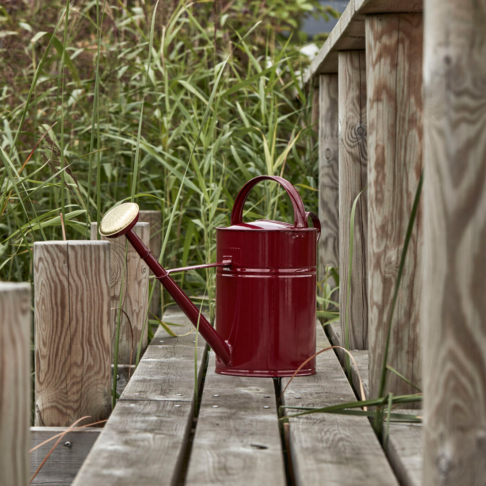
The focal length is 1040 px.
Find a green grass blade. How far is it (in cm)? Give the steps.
Position in the image: (348, 283)
Opposite edges: (348, 375), (361, 190)
Size in the image = √((361 - 348)² + (375 - 190)²) = 185 px
Physical size ≈ 36.6 cm
Depth = focal length × physical size / size in the image = 1040 × 36.6 / 185 = 205.8 cm
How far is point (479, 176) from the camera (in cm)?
152.1
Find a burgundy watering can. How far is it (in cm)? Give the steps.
Position in the image: (249, 288)
Opposite edges: (132, 203), (313, 373)
Size in the image = √((313 - 132)² + (373 - 203)²) = 248 px
Physical size ≈ 52.0 cm
Depth = focal length × physical size / size in the image = 1040 × 52.0 / 248 = 218.1 cm
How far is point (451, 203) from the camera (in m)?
1.526
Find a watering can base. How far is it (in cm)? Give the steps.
Position in the image: (263, 372)
Opposite edges: (215, 370), (314, 373)
Size in the image = √((314 - 215)² + (373 - 370)²) = 99 px
Physical size ≈ 20.8 cm
Depth = focal length × physical size / size in the image = 1040 × 20.8 / 99 = 218.5 cm
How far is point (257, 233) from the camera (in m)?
2.168
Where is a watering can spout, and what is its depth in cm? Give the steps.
Position in the image: (126, 226)
Opposite edges: (110, 210), (231, 363)
Size in the image = √((231 - 110)² + (363 - 210)²) = 195 px
Physical size ≈ 39.7 cm
Depth = focal length × physical size / size in the image = 1040 × 39.7 / 195 = 211.7 cm
